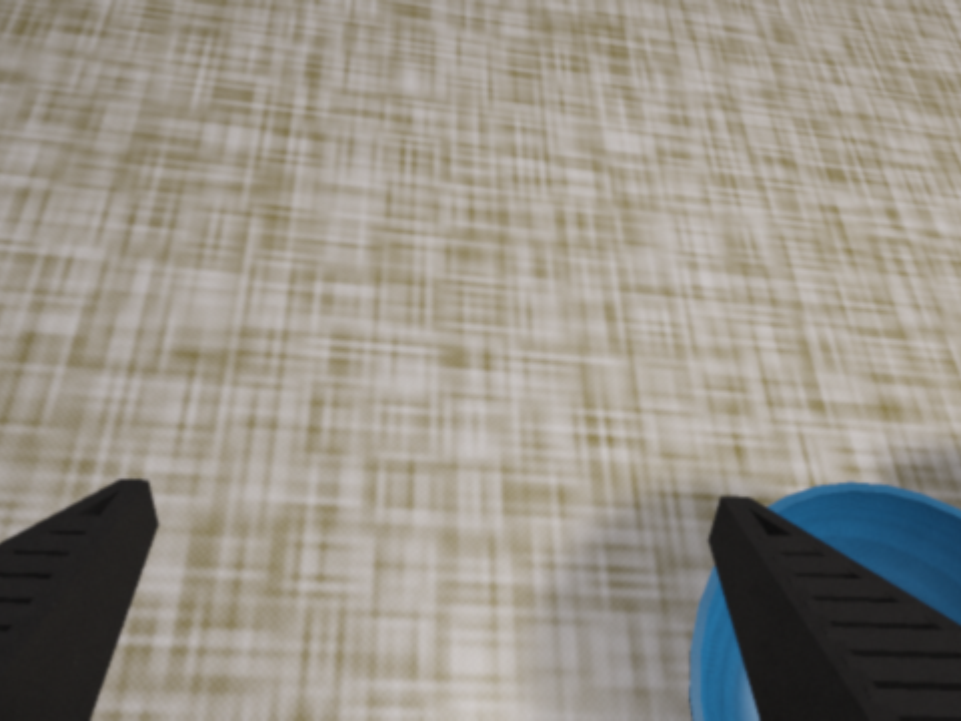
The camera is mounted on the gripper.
How far should the end effector advance along its axis to be level with pixel column 151, row 467? Round it. Say it as you would aloud. ten centimetres
What offset, measured in the gripper's frame, separates the fingertips from pixel column 181, row 697? Round it. Say it as you would aloud. left: seven centimetres / down: eleven centimetres / forward: four centimetres
Tell me the gap between the fingertips and pixel column 885, row 257. Round it. Say it as you would aloud. thirty-two centimetres
Operator check: pixel column 151, row 467 left or right of TCP? left
